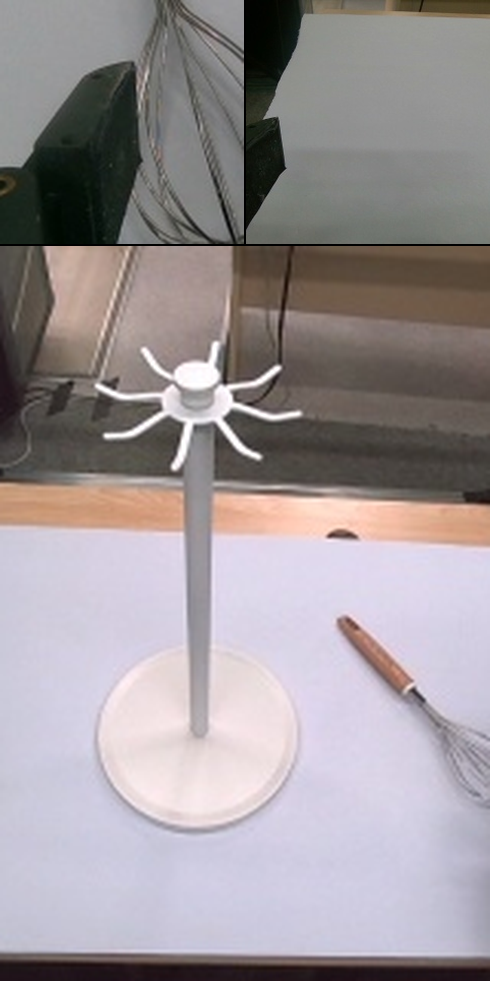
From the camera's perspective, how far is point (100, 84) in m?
0.094

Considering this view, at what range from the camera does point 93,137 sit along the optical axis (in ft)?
0.252

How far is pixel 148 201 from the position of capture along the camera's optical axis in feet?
0.561

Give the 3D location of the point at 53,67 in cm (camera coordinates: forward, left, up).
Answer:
(20.5, 2.7, 2.3)

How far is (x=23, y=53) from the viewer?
0.211 m

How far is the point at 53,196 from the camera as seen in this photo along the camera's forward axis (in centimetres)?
7.8

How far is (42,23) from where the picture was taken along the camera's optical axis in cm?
21.8

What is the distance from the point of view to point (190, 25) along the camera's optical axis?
0.205 m

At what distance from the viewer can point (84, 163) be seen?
0.246 feet

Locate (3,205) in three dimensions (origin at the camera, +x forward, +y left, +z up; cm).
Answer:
(7.1, 1.6, -1.1)

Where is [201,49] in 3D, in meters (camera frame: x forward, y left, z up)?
(0.199, -0.034, 0.031)

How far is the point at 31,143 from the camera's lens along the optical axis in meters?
0.190

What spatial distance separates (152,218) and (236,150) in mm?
39
